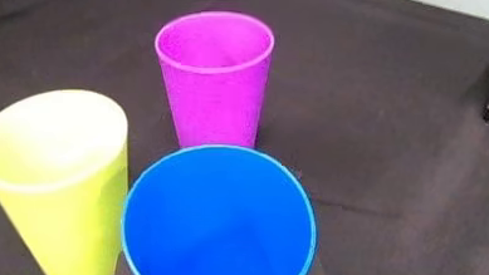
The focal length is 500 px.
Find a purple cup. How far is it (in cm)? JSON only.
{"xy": [213, 54], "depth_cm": 30.3}
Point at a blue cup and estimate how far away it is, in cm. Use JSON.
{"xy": [219, 219], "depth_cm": 18.3}
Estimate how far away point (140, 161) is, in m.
0.312
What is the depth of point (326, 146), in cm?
31.4
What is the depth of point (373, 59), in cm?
39.0
